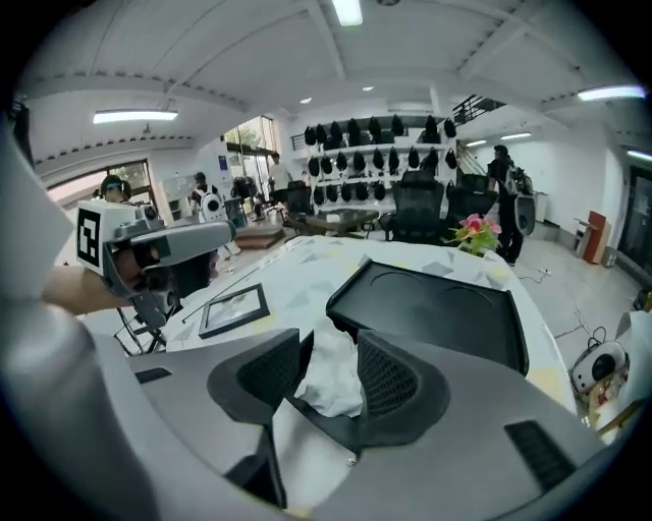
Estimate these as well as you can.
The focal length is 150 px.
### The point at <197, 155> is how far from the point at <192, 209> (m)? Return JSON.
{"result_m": 1.76}

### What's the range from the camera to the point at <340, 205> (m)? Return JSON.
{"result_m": 2.18}

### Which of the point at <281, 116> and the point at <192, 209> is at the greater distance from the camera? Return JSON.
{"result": "point at <281, 116>"}

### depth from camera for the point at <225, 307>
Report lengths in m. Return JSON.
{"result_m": 0.31}

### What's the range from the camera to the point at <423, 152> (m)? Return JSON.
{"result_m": 1.57}

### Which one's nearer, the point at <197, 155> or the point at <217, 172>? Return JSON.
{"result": "point at <197, 155>"}

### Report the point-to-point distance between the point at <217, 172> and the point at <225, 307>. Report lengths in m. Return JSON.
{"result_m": 5.40}

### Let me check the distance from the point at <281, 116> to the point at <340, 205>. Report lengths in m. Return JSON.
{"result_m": 7.51}

